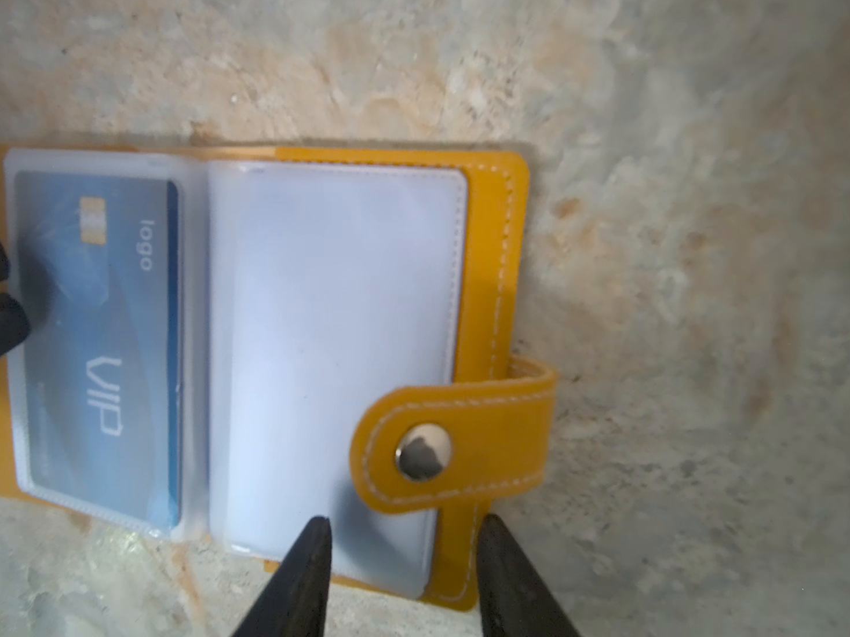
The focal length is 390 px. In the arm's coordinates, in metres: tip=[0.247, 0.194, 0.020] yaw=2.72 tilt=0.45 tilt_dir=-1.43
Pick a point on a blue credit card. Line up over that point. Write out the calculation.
Blue credit card: pixel (98, 271)
Spot straight below the gripper: (393, 538)
Error right in the image ≈ -0.077 m
Error up in the image ≈ 0.061 m
Image right, in the arm's axes = (cos(yaw), sin(yaw)) = (cos(2.72), sin(2.72)) = (-0.912, 0.409)
Image up, in the arm's axes = (-sin(yaw), cos(yaw)) = (-0.409, -0.912)
Move = error right × image right + error up × image up = -0.077 × (-0.912, 0.409) + 0.061 × (-0.409, -0.912) = (0.045, -0.087) m
Target = tip + move = (0.247, 0.194) + (0.045, -0.087) = (0.292, 0.107) m
Distance to move = √(0.045² + (-0.087)²) = 0.098 m
Already lined up (within 0.02 m)? 0.098 ≥ 0.02, so no
